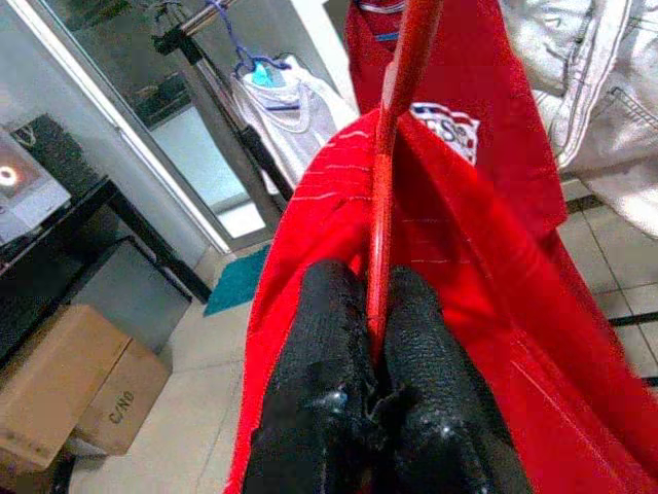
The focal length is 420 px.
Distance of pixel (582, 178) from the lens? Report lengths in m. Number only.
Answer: 0.518
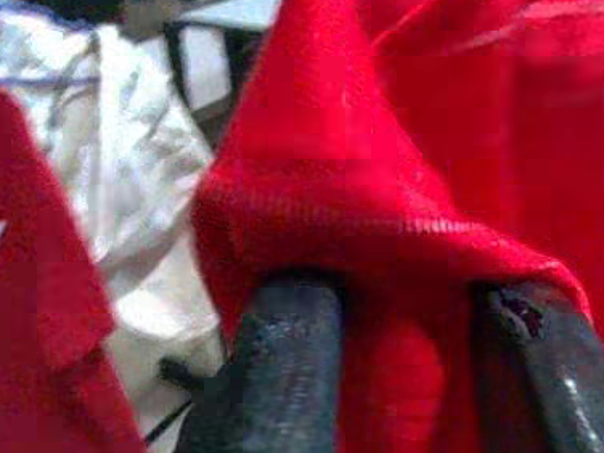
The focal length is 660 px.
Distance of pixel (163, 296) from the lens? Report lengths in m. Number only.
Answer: 0.924
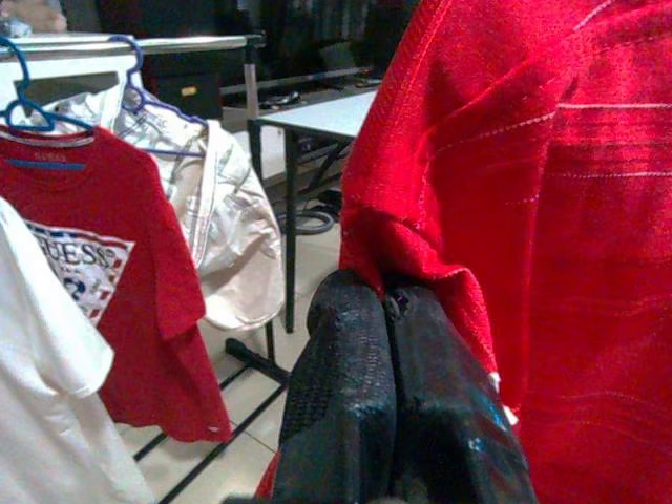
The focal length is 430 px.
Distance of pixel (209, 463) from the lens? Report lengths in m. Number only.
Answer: 0.964
